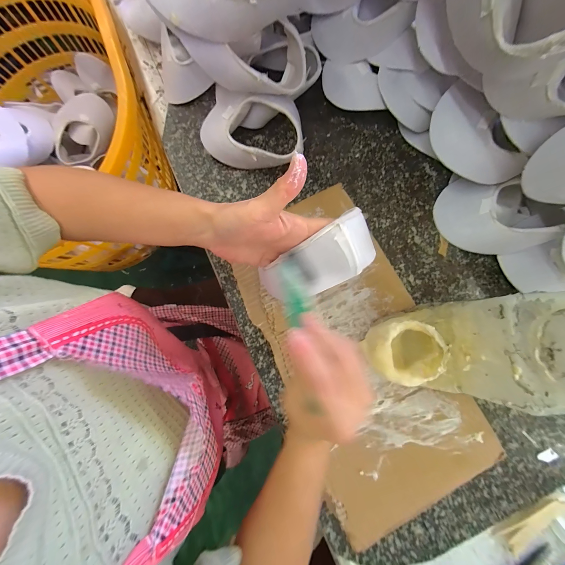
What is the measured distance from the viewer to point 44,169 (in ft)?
0.752

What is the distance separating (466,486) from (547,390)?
18.7 centimetres

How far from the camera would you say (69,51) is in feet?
1.934

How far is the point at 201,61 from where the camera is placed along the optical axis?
30.0 cm

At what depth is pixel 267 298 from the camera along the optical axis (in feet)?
1.102

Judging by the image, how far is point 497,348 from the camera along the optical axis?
22.3 centimetres

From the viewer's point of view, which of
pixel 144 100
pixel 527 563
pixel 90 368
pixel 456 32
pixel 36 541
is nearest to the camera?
pixel 36 541

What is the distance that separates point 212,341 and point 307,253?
268mm

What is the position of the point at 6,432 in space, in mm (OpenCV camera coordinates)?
(-159, 86, 140)

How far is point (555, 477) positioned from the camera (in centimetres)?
29.7

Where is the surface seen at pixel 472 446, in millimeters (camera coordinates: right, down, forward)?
(232, 200, 296)

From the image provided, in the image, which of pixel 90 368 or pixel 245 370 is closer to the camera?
pixel 90 368

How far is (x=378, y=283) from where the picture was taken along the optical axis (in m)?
0.336

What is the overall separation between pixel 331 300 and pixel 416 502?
0.258 m

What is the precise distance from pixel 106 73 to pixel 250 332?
0.700 m

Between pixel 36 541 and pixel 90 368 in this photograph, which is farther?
pixel 90 368

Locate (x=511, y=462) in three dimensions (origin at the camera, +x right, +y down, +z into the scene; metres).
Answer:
(0.286, 0.224, 0.303)

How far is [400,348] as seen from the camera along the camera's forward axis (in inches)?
11.53

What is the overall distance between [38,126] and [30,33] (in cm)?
21.1

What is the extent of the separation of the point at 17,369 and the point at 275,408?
9.98 inches

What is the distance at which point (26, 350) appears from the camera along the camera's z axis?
0.536 ft

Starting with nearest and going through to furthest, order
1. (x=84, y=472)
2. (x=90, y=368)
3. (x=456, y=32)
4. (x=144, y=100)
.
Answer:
1. (x=84, y=472)
2. (x=90, y=368)
3. (x=456, y=32)
4. (x=144, y=100)

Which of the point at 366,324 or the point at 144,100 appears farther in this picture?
the point at 144,100
